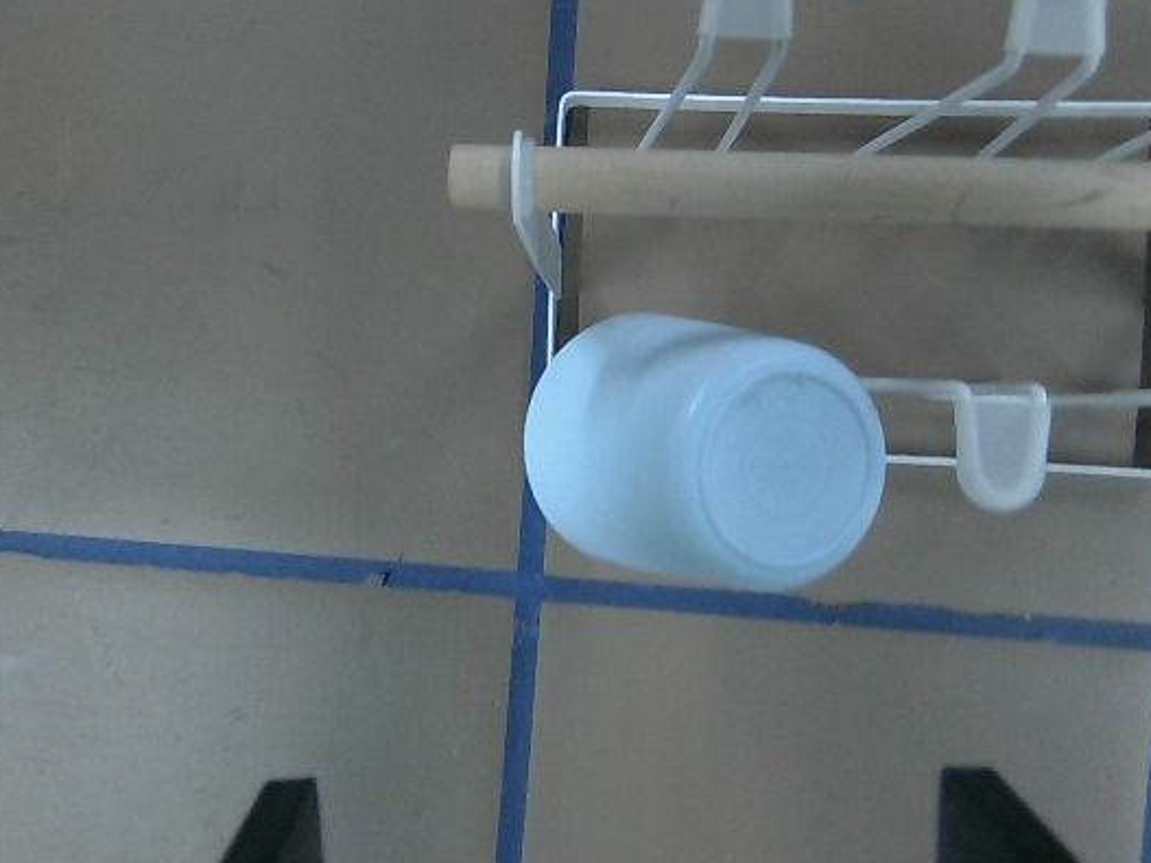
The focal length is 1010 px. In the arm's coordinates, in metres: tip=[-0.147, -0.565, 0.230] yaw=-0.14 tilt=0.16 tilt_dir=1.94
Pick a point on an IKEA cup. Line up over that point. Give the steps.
IKEA cup: at (710, 453)
Spot straight below the gripper: (629, 607)
Offset right in the image ≈ 0.019 m
Offset up in the image ≈ 0.056 m
Image right, in the arm's axes = (cos(yaw), sin(yaw)) = (cos(-0.14), sin(-0.14)) = (0.990, -0.140)
Image up, in the arm's axes = (-sin(yaw), cos(yaw)) = (0.140, 0.990)
Move = offset right × image right + offset up × image up = 0.019 × (0.990, -0.140) + 0.056 × (0.140, 0.990) = (0.027, 0.053) m
Goal = tip + move = (-0.147, -0.565) + (0.027, 0.053) = (-0.120, -0.512) m
Length of the move = √(0.027² + 0.053²) = 0.059 m
Lined up to begin with (within 0.02 m)? 0.059 ≥ 0.02, so no
